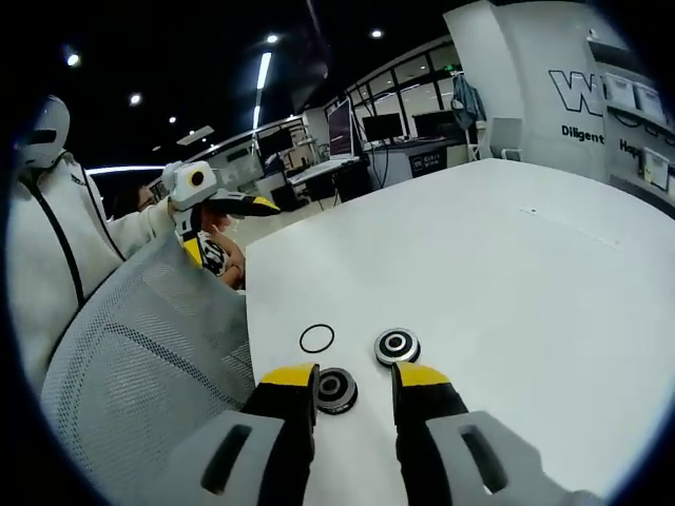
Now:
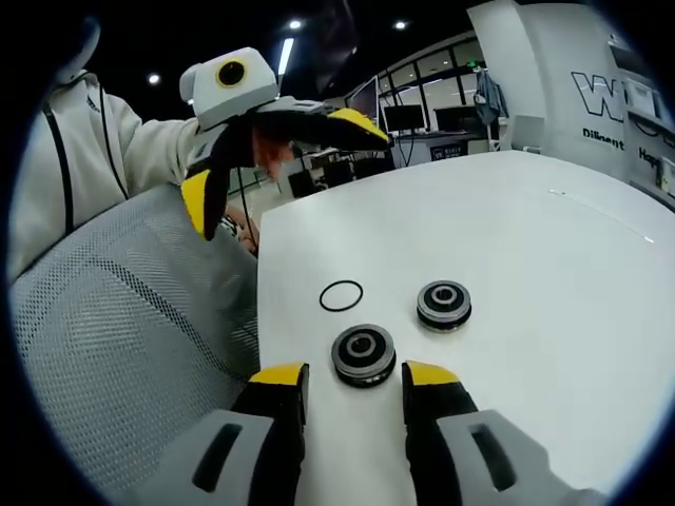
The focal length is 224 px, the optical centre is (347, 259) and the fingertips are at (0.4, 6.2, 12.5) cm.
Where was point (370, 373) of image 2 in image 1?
[338, 405]
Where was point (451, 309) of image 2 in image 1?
[401, 354]
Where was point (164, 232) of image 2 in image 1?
[161, 287]
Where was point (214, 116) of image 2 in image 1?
[187, 203]
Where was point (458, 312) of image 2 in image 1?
[407, 355]
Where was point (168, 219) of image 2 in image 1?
[162, 273]
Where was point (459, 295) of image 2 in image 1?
[407, 341]
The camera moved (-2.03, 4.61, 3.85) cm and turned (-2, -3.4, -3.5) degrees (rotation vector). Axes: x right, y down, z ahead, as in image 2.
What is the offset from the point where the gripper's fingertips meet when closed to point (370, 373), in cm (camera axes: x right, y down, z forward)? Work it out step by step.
In image 1: (338, 405)
Lens distortion: too large to triangulate
Depth by eye ≈ 12.3 cm
Right of the camera ≈ 1.4 cm
Down from the camera ≈ 7.0 cm
Offset = (right, down, depth) − fingertips = (1.4, 7.0, 12.3) − (0.4, 6.2, 12.5) = (1.0, 0.8, -0.2) cm
If I closed now, would that point be between the fingertips? yes
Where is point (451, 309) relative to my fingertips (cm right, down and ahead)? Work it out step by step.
In image 1: (401, 354)
Lens distortion: too large to triangulate
Depth by eye ≈ 14.4 cm
Right of the camera ≈ 7.4 cm
Down from the camera ≈ 3.6 cm
Offset = (right, down, depth) − fingertips = (7.4, 3.6, 14.4) − (0.4, 6.2, 12.5) = (7.0, -2.6, 1.9) cm
If I closed now, would that point be between the fingertips? no
